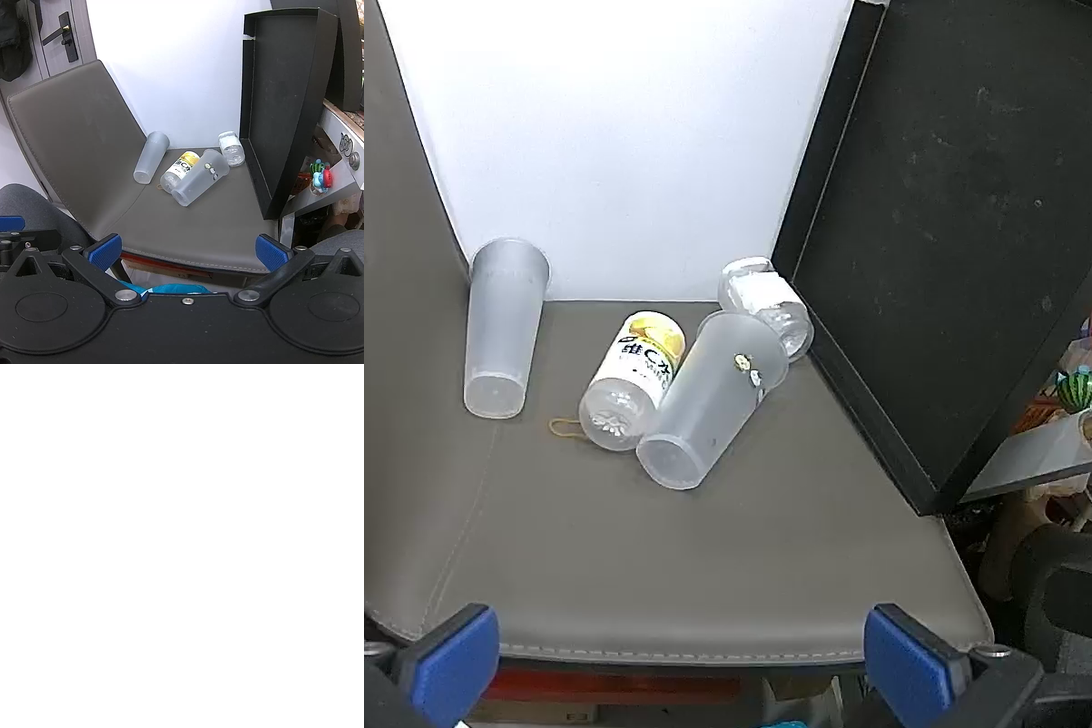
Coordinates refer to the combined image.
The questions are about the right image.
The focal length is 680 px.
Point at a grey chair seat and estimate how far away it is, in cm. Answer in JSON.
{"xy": [693, 555], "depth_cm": 47.9}
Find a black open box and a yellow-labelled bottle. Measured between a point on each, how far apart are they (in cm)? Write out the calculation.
Black open box: at (989, 209), depth ≈ 46.8 cm
Yellow-labelled bottle: at (631, 378), depth ≈ 53.5 cm
Difference in the image plane ≈ 31.0 cm
Depth difference = 53.5 − 46.8 = 6.7 cm
Distance = √(difference in the image plane² + depth difference²) = √(31.0² + 6.7²) = 31.7 cm
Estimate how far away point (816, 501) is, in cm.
53.1
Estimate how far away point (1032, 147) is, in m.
0.416
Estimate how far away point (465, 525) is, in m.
0.477
